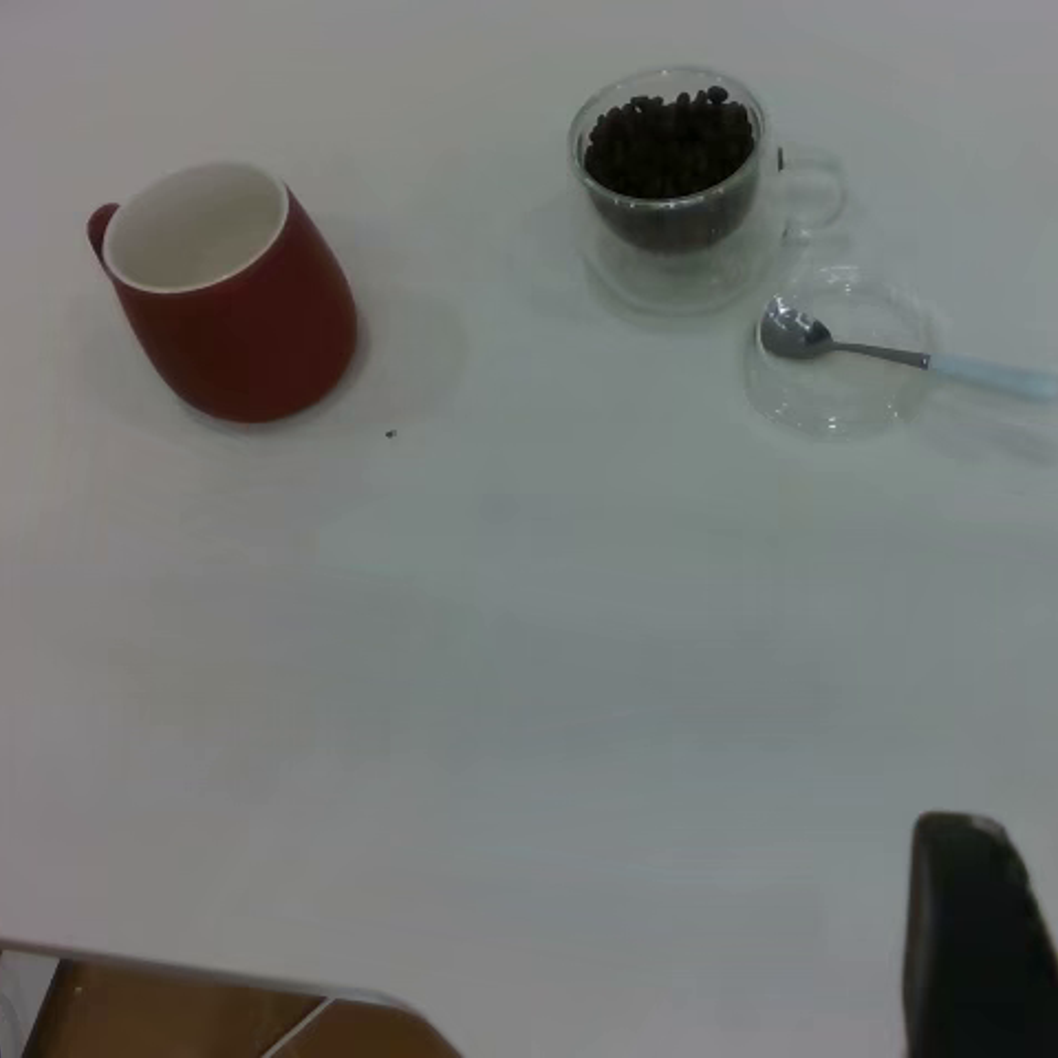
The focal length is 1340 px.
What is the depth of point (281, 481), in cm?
59.3
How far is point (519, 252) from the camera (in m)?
0.651
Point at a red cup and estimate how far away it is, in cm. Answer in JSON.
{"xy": [228, 281], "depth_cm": 54.6}
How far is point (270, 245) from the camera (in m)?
0.549
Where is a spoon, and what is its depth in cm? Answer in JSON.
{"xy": [792, 336], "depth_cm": 60.6}
